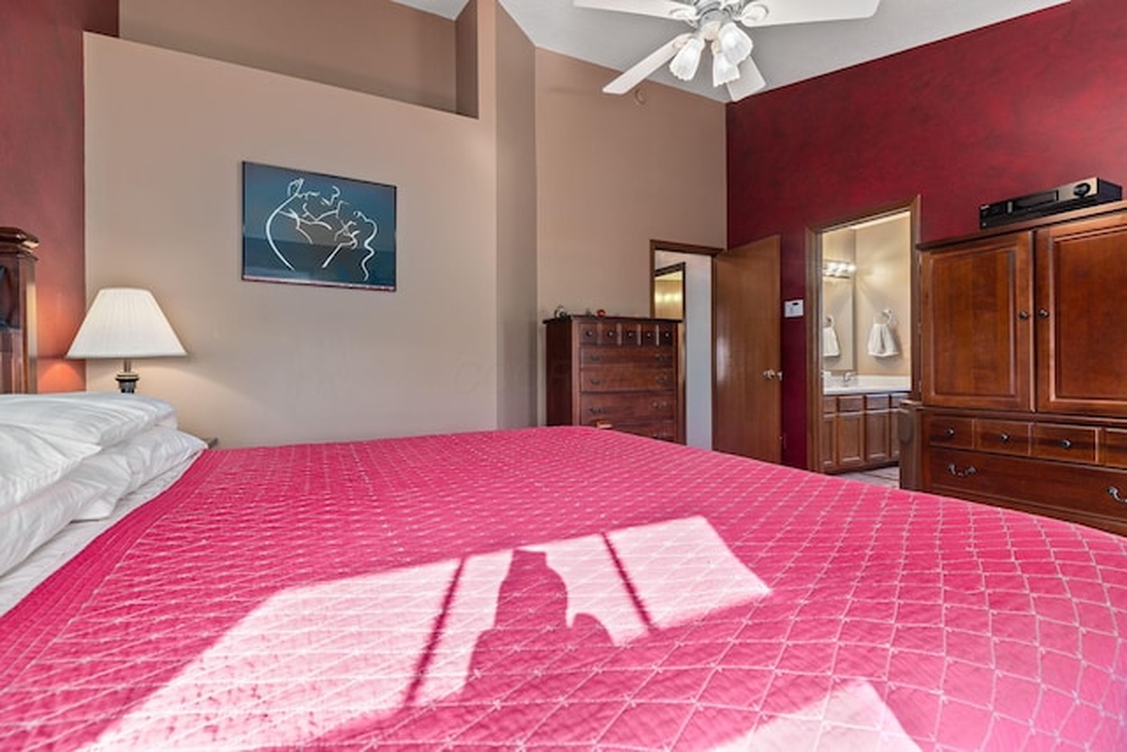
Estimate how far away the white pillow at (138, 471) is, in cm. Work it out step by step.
Endpoints: (76, 521), (198, 438)
True span ≈ 32.9 cm
Span in the image = √((198 - 76)² + (521 - 438)²) = 148 px
Focal length ≈ 540 px
Depth = focal length · true span / span in the image = 540 · 32.9 / 148 = 120.0 cm
